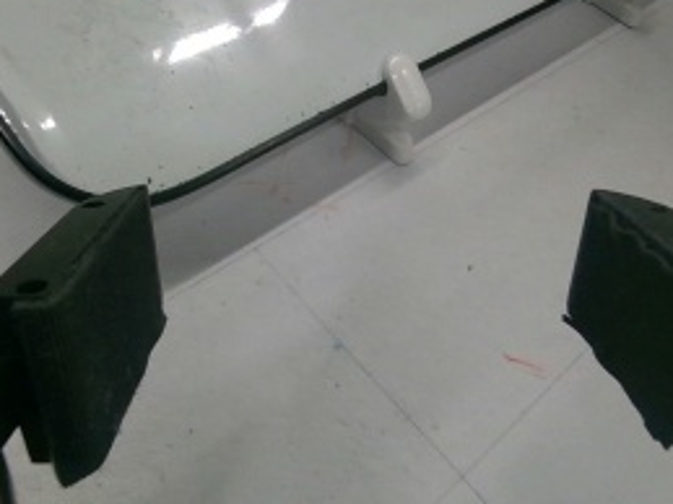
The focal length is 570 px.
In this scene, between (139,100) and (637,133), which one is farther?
(637,133)

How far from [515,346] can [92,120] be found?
5.43 inches

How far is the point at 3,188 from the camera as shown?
0.609ft

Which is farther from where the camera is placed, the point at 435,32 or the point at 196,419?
the point at 435,32

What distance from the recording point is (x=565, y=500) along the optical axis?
151mm

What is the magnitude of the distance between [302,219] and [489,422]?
0.291 ft

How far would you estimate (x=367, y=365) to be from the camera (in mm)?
166

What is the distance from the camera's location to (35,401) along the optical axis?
74 millimetres

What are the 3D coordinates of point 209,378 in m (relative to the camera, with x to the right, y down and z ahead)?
(-0.036, 0.036, 0.157)

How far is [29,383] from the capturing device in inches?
2.89

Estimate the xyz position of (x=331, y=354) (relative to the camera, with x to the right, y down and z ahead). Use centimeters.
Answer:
(-0.2, 3.1, 16.7)

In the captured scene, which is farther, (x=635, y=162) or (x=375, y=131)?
(x=635, y=162)

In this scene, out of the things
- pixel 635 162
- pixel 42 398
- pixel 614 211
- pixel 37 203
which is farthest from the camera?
pixel 635 162

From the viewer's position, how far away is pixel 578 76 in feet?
0.869

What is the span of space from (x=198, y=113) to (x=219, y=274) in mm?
49

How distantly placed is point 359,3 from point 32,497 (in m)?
0.171

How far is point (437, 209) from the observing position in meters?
0.205

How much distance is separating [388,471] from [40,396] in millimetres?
100

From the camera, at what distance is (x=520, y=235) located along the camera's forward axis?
20.4cm

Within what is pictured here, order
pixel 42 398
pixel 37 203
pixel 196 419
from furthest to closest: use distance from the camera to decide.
pixel 37 203
pixel 196 419
pixel 42 398

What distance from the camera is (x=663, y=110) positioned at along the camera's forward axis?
0.260 metres

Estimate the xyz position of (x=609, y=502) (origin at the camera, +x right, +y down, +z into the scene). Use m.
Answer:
(0.075, 0.069, 0.152)

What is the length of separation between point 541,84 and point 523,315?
12.6cm
